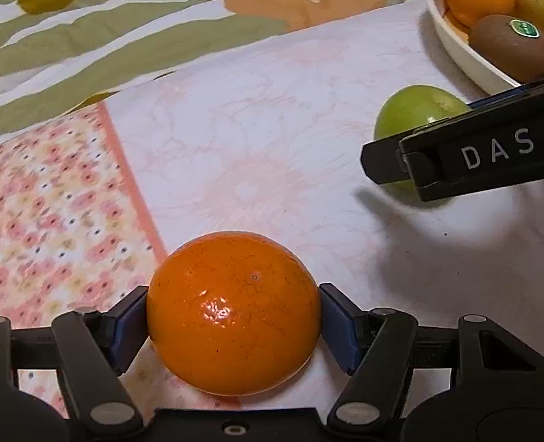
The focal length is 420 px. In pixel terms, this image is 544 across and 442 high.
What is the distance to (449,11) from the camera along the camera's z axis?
0.28 metres

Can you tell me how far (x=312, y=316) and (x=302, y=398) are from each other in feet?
0.15

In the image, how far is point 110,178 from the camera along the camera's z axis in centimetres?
21.0

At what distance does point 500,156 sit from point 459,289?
10.7 cm

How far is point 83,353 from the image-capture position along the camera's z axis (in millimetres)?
80

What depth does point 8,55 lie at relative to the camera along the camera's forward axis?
1.725 feet

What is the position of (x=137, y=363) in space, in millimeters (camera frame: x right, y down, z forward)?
(-55, 60, 161)

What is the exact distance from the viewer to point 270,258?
0.13 meters

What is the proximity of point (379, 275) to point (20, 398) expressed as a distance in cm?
15.6

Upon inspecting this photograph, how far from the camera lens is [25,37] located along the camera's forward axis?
544mm

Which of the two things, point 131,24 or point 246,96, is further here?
point 131,24

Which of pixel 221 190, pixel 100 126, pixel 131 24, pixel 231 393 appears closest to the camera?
pixel 231 393

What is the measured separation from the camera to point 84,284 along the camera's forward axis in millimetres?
179

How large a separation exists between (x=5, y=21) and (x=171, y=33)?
36.1 cm

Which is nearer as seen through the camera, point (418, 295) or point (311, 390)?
point (311, 390)

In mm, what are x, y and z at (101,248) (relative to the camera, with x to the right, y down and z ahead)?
(-82, 14, 189)

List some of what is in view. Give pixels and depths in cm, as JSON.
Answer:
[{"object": "orange", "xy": [237, 287], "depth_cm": 12.3}, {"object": "green apple", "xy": [415, 111], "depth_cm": 17.4}]

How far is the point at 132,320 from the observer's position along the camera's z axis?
0.12m
